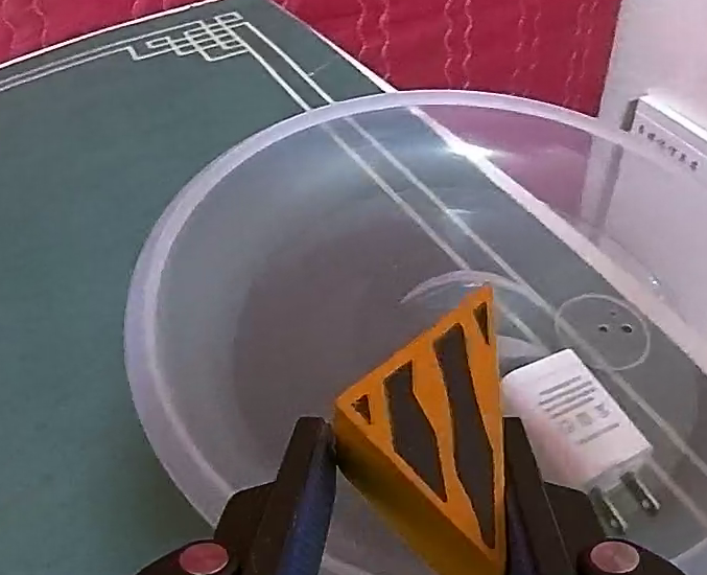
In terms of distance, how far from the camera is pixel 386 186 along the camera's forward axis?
0.281 metres

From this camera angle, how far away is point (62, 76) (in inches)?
14.65

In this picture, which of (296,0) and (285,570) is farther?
(296,0)

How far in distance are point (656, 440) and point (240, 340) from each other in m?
0.144

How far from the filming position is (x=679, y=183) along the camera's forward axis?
234 mm

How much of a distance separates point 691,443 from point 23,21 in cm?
47.8

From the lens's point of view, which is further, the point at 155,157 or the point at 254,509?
the point at 155,157

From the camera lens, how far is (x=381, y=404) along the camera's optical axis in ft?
0.356

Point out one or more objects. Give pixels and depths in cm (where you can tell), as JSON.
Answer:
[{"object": "orange wedge", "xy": [434, 454], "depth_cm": 10.3}, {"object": "clear bowl", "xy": [244, 475]}, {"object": "white charger", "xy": [584, 422], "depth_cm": 17.4}]

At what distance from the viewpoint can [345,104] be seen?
27.1 centimetres

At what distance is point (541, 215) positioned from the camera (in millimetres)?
270

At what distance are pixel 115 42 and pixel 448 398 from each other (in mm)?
392

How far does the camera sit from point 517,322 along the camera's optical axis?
228mm

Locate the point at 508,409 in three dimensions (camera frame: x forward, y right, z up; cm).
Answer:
(18.3, 4.5, -3.6)

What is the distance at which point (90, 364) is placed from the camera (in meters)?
0.220

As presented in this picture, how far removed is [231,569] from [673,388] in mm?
181

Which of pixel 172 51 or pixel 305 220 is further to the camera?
pixel 172 51

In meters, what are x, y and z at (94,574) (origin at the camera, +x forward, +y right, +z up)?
(0.165, -0.077, -0.084)
